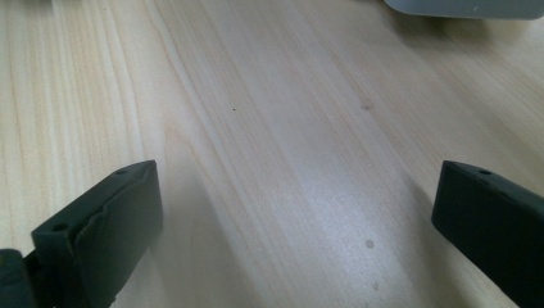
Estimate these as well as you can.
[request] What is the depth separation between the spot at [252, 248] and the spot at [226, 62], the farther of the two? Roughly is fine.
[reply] by 4 cm
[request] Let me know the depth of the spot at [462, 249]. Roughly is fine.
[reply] About 7 cm from the camera.
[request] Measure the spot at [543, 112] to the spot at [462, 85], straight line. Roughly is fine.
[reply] It comes to 3 cm.
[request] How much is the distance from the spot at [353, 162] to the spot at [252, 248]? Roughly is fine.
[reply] Just about 5 cm.
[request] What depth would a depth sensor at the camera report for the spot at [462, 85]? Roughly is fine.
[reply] Estimated at 12 cm.
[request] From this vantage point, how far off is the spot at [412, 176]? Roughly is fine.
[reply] 10 cm from the camera.
